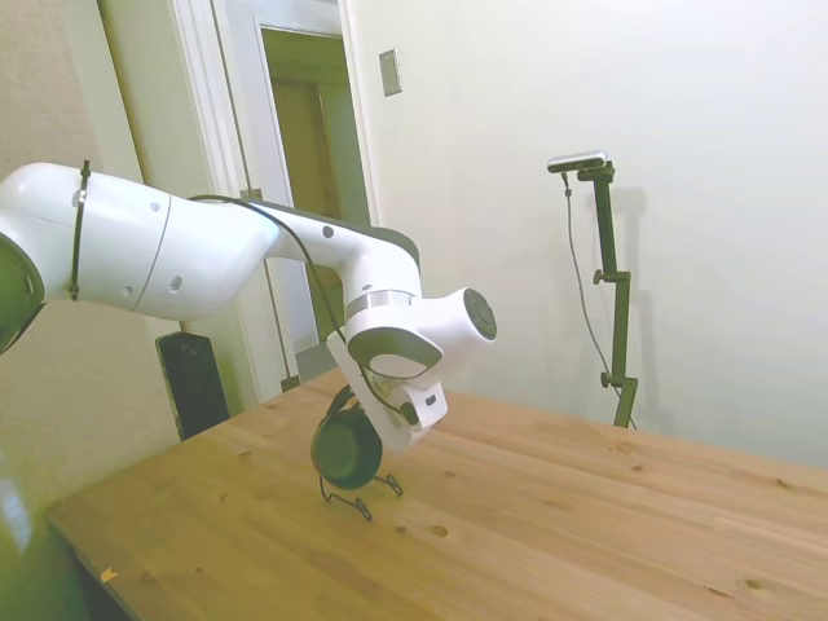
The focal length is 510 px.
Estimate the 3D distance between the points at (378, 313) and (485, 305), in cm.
14.0
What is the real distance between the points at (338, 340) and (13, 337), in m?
0.429
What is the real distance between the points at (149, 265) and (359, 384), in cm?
38.3
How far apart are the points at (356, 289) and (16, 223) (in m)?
0.311
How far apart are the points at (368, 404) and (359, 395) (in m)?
0.020
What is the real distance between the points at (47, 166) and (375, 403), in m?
0.471
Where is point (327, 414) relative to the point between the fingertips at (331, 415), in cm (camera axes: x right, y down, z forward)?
-0.4, -0.5, -1.4
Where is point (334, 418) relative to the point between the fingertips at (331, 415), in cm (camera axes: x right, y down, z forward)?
0.7, 0.0, -2.1
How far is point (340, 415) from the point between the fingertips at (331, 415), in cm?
3.8
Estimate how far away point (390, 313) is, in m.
0.555
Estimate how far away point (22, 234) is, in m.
0.365
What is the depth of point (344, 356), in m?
0.743
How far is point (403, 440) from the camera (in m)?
0.705
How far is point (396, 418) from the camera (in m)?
0.711
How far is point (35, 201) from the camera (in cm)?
37.0
